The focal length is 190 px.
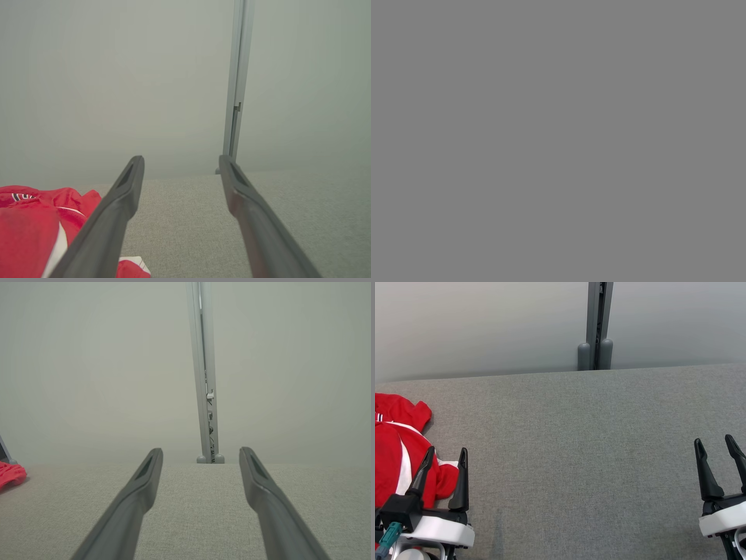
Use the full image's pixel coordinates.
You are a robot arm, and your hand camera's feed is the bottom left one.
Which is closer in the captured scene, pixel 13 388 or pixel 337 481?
pixel 337 481

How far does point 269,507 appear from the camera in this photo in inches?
2.57

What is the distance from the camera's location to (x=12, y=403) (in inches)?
33.58

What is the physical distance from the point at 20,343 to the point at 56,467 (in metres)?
0.553

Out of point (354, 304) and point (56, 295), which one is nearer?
point (354, 304)

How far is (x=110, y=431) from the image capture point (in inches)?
31.42

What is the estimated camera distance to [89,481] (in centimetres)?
42.3

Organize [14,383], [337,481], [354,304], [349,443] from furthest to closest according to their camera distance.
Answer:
1. [14,383]
2. [349,443]
3. [354,304]
4. [337,481]

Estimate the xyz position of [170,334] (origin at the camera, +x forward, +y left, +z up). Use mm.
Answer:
(648, 47, 284)

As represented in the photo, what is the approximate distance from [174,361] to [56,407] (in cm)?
53.8

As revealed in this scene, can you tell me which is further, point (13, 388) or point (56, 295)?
point (13, 388)

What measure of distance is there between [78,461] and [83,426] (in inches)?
7.22

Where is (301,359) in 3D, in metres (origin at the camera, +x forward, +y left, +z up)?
(0.585, -0.367, 0.194)

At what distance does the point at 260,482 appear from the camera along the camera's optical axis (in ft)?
0.246

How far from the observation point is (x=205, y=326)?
0.626 meters

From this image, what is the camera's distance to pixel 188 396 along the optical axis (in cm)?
69.5

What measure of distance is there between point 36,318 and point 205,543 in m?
0.911

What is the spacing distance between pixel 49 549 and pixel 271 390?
0.674 meters

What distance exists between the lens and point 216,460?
29.59 inches

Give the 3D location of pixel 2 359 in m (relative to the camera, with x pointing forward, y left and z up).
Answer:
(0.798, 0.734, 0.244)

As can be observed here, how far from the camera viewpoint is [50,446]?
2.898 feet

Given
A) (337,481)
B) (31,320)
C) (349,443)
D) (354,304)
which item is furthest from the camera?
(31,320)

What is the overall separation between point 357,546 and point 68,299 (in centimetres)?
95.3
